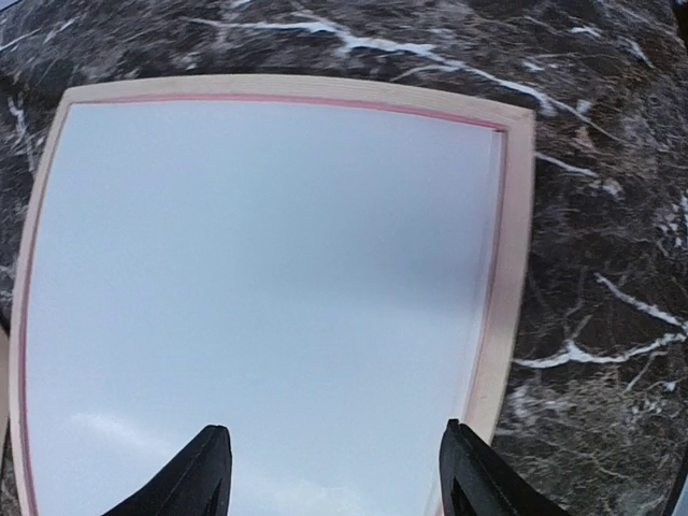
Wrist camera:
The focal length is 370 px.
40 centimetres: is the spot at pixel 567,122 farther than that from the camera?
No
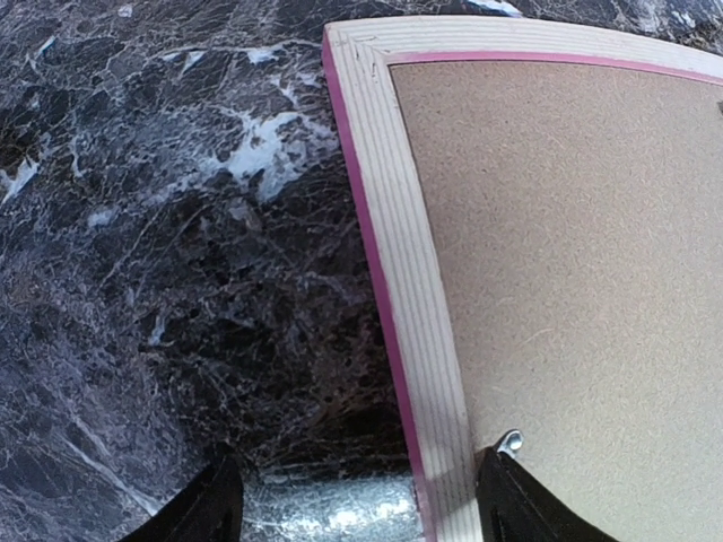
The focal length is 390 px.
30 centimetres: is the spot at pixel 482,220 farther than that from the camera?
No
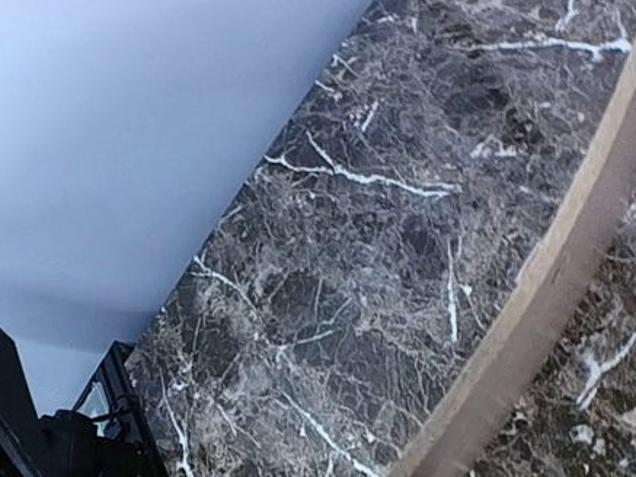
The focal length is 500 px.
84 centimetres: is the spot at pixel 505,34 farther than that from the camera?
No
